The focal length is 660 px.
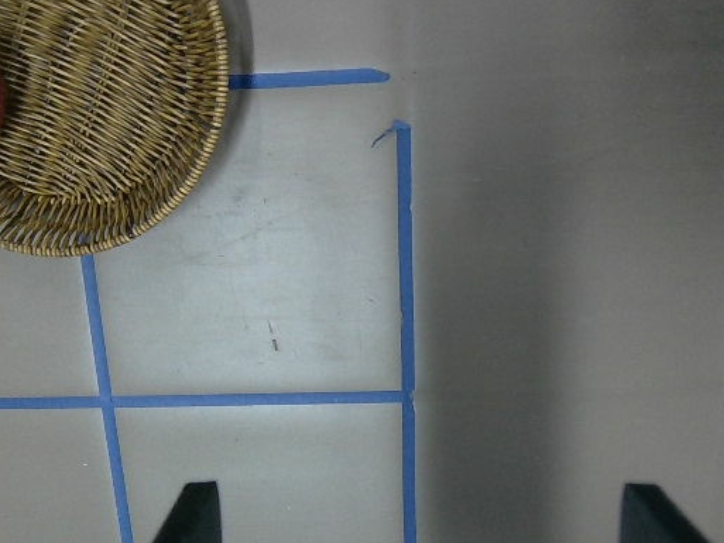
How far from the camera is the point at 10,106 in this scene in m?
0.427

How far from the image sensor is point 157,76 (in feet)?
1.382

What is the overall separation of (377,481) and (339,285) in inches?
6.12

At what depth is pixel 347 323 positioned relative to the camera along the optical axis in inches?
18.31

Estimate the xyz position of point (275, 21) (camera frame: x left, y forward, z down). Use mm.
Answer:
(55, 423, -159)

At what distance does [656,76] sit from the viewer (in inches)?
16.57

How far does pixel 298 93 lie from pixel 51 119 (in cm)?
16.2

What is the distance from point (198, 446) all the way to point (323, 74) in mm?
285

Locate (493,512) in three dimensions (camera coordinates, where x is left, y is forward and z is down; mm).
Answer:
(-100, 497, 184)

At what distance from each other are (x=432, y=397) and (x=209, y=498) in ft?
1.177

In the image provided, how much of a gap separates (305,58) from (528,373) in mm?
264

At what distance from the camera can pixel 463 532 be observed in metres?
0.502

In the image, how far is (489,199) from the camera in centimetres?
44.2

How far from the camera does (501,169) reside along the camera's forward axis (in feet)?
1.435

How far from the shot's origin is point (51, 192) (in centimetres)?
43.9

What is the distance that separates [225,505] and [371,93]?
32.5 cm

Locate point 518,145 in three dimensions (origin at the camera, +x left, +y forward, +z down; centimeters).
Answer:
(-10.3, 43.4, -8.2)

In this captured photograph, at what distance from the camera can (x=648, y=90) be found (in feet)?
1.387
